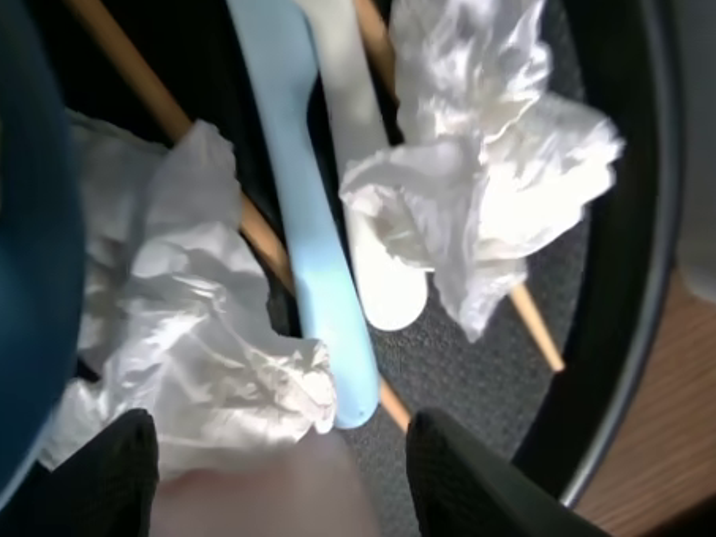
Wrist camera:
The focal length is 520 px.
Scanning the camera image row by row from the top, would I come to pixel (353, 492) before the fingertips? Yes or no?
No
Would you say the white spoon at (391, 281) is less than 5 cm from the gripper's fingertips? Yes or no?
No
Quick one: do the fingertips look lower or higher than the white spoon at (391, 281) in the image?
Lower
